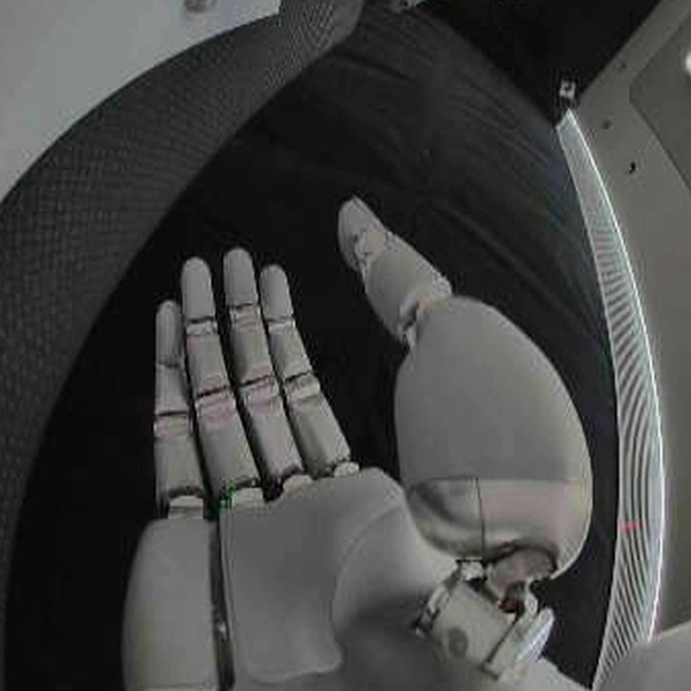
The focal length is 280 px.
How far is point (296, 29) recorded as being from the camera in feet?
0.977

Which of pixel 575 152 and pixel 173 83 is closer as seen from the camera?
pixel 173 83

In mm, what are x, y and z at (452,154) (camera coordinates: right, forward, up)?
(459, 998, 654)

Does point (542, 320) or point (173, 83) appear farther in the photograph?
point (542, 320)

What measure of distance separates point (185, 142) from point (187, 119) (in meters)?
0.022

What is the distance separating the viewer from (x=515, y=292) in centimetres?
94.8

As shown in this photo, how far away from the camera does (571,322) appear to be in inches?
42.28

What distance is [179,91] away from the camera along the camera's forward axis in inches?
7.02

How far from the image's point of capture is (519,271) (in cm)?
98.9

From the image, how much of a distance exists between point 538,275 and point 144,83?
1384 mm

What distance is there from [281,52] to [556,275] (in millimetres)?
1430

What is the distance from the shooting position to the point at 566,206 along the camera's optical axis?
55.12 inches

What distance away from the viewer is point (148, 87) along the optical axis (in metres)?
0.143

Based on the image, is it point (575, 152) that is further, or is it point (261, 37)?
point (575, 152)

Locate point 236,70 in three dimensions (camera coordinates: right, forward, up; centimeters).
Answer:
(-13.4, 24.1, 25.5)

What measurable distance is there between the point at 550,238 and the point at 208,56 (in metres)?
1.616

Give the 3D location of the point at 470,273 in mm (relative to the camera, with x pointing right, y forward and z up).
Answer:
(435, 869, 195)

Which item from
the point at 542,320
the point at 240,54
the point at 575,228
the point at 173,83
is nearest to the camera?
the point at 173,83

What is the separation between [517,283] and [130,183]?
47.08 inches

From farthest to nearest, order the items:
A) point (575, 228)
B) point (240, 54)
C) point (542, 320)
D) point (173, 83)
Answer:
point (575, 228), point (542, 320), point (240, 54), point (173, 83)

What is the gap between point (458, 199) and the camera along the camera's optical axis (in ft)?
3.082

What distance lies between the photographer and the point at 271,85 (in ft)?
1.103

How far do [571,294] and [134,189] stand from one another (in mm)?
1687
